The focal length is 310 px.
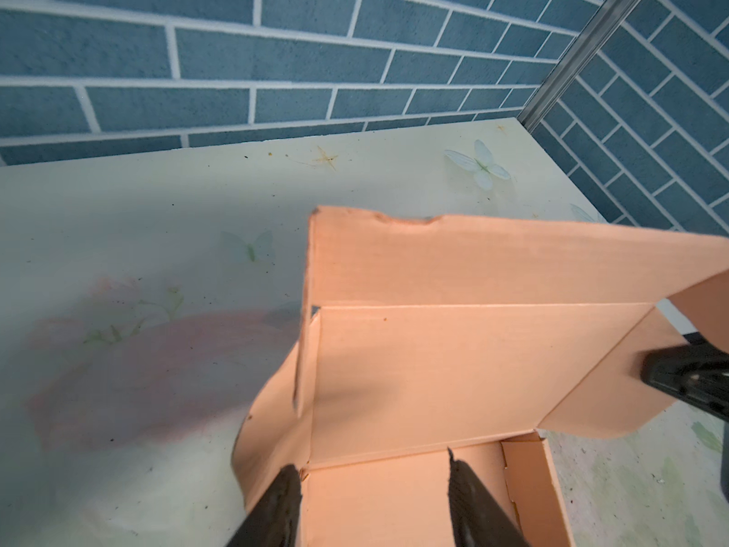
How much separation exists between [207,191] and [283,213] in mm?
64

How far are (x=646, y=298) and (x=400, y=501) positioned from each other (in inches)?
7.05

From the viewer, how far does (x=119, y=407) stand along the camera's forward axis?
0.181 metres

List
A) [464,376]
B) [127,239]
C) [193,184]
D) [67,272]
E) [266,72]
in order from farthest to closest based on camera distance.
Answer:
1. [266,72]
2. [193,184]
3. [127,239]
4. [67,272]
5. [464,376]

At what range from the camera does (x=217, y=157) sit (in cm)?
29.5

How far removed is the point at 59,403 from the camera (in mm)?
173

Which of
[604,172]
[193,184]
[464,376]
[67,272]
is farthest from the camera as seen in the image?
[604,172]

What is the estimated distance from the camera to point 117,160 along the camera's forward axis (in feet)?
0.843

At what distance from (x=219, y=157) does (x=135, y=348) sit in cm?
17.5

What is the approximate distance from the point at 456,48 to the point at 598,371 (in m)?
0.414

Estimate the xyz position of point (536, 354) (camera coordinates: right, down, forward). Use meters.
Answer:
(0.080, 0.036, 0.137)

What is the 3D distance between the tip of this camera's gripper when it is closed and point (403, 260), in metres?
0.061

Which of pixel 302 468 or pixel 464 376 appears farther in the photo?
pixel 302 468

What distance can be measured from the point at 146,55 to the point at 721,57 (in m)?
0.729

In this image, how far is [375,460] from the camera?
202 mm

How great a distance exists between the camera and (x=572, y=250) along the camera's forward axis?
0.278 ft

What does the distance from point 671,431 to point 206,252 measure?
518mm

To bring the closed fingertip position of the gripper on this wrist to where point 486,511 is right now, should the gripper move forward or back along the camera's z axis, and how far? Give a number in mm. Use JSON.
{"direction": "back", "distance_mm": 26}

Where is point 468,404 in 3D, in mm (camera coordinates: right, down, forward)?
(57, 67, 161)

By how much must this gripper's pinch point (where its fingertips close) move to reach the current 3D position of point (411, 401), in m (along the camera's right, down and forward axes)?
(0.020, 0.003, 0.055)

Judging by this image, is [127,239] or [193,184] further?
[193,184]

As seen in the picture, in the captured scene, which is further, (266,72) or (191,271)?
(266,72)

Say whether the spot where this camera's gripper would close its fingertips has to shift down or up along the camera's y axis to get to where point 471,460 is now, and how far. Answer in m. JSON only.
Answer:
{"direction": "down", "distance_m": 0.076}

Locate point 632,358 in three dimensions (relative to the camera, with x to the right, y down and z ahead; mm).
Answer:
(136, 40, 149)

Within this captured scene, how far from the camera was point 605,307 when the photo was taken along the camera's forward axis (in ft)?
0.397

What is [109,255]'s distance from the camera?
0.222 meters

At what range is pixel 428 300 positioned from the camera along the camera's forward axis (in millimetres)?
99
